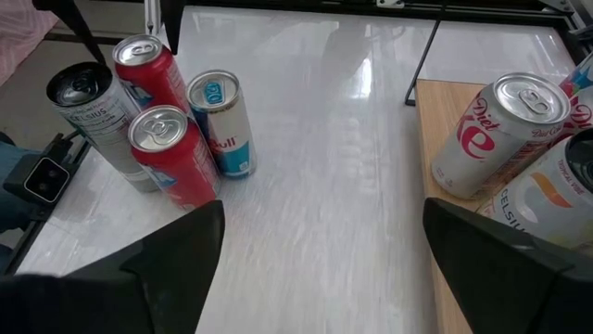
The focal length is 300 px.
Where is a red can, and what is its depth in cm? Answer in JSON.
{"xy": [170, 147], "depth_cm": 26.1}
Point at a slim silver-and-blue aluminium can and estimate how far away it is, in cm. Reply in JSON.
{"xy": [215, 96], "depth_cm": 27.8}
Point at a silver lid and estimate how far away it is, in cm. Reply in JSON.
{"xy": [530, 96], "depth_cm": 22.8}
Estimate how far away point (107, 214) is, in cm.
36.1
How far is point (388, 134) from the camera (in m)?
0.422
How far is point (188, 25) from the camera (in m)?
0.560
